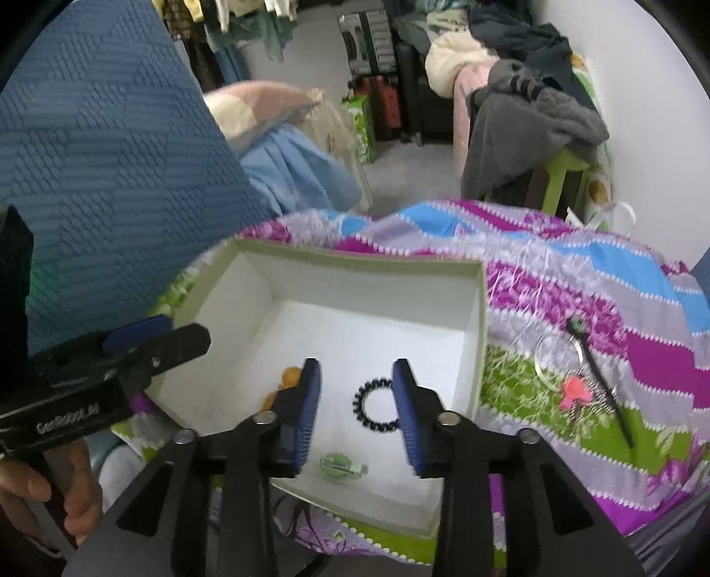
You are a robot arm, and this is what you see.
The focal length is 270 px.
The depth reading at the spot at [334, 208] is 581 mm.
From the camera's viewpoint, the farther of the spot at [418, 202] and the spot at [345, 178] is the spot at [418, 202].
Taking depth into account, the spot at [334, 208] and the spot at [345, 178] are 73 mm apart.
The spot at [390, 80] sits 1125 mm from the camera.
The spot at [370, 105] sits 1278 mm from the camera.
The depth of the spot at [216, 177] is 282 mm.
